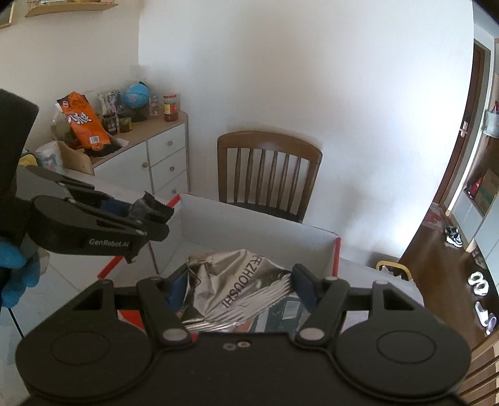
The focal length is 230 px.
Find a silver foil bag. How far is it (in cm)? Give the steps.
Location: (233, 286)
Edge pixels: (185, 295), (291, 284)
Apparent size = sqrt((291 - 185)**2 + (295 - 284)**2) = 107 px
Actual size ~ 5.7 cm
Depth = focal length * actual size / apparent size = 230 * 5.7 / 107 = 12.3 cm
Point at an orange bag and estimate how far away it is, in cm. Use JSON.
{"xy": [84, 121], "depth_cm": 58.2}
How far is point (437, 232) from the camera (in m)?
1.725
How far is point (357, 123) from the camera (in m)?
0.814
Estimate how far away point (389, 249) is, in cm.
104.7
